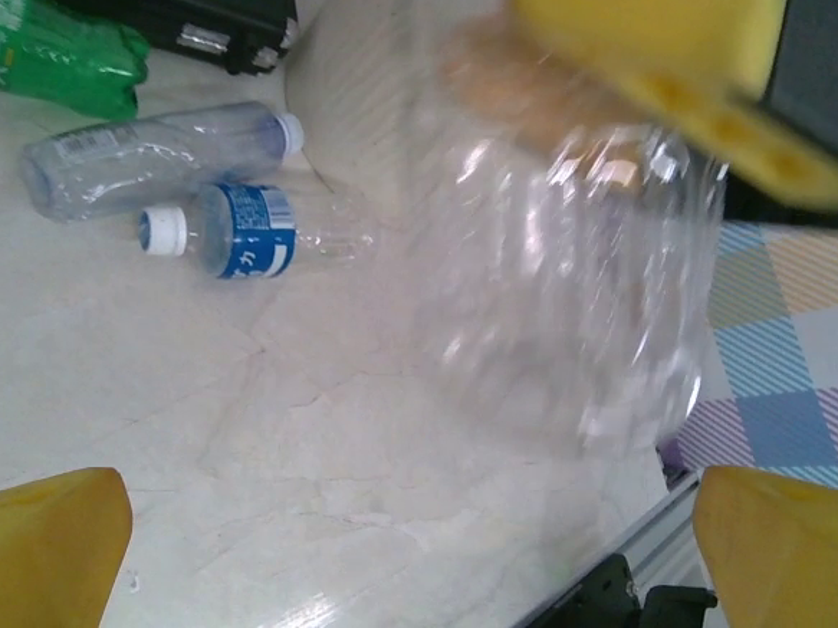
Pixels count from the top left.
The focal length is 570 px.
In which direction and by how much should the end effector translate sideways to align with the white-capped bottle located at (108, 168)? In centimetres, please. Roughly is fine. Positive means right.

-17

hmm, the green bottle located at (22, 45)... left of my hand or right?

left

What's the along-axis gap between the gripper tips and the white-capped bottle located at (108, 168)? In centimetres, please. Roughly is fine.

25

